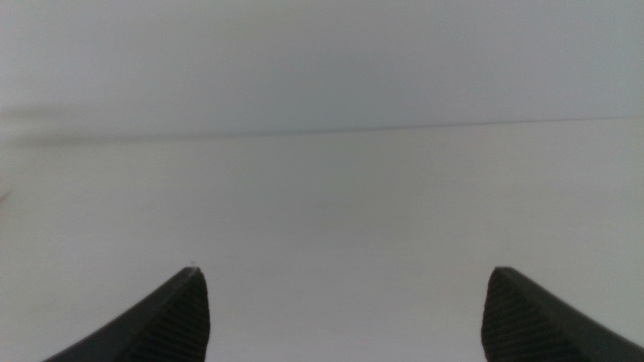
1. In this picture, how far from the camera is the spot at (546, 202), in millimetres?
453 millimetres
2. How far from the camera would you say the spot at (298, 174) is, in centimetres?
55.8 centimetres
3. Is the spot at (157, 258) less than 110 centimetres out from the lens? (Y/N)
Y
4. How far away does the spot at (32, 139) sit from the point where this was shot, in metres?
0.737 metres
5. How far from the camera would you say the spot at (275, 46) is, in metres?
0.549 metres
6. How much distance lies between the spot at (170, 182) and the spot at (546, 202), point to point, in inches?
17.3 inches
